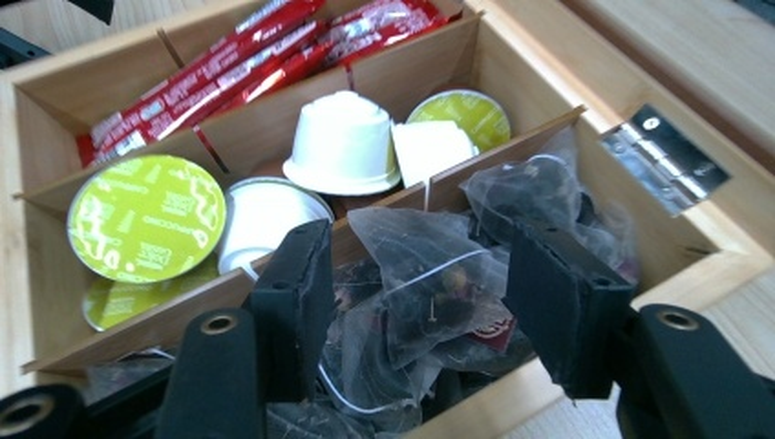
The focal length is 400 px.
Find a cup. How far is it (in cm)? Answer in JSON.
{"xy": [269, 205], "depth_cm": 16.0}
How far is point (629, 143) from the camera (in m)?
0.148
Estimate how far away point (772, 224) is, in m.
0.124
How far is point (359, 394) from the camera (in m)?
0.126
